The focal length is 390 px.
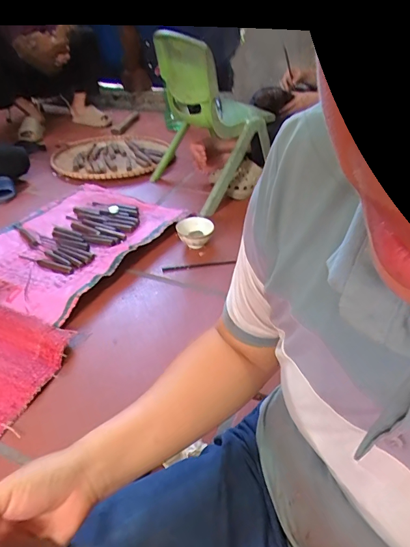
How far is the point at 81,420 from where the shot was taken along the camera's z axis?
2.408ft

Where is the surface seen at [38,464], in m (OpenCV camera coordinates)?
(-0.132, 0.152, 0.313)

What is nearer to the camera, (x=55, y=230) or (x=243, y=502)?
(x=243, y=502)

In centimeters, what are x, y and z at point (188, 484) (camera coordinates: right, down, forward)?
(-1.7, 21.9, 40.9)

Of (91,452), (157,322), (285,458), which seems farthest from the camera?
(157,322)

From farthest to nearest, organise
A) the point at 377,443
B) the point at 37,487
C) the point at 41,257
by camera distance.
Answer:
the point at 41,257
the point at 37,487
the point at 377,443

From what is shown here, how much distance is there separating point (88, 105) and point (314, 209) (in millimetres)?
2088

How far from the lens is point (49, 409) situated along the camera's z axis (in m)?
0.72

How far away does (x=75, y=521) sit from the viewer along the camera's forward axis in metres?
0.31

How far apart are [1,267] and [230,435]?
0.83 meters

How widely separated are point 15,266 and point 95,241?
8.56 inches

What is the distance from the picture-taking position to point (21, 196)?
4.538ft

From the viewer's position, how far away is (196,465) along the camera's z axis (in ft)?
1.41

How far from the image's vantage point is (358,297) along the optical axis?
0.662 feet

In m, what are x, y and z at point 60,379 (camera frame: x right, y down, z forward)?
(-0.281, 0.205, 0.763)

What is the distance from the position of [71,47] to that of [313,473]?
1.87 meters

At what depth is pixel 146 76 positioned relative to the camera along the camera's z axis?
2105mm

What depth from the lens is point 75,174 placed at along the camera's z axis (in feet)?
4.78

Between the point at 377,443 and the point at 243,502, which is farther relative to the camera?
the point at 243,502

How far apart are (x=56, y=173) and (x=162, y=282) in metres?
0.75

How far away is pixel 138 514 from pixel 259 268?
26.6 cm

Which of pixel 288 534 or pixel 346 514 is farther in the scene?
pixel 288 534

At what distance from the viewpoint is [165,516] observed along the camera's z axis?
0.38 m
